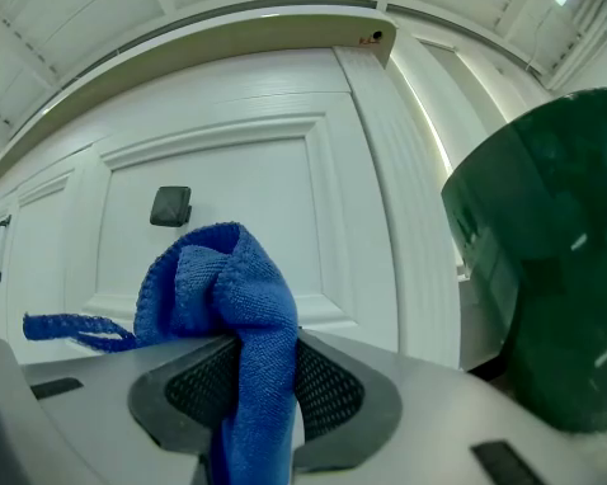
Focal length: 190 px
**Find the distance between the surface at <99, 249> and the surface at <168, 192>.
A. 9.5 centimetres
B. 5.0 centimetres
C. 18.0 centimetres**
A

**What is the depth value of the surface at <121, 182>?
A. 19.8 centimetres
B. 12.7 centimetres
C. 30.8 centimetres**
B

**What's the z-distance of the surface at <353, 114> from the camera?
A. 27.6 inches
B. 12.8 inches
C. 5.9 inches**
C

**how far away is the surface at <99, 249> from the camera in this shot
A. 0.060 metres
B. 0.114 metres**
B

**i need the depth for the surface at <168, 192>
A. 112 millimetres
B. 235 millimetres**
A

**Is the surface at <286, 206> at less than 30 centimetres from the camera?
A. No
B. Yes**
B

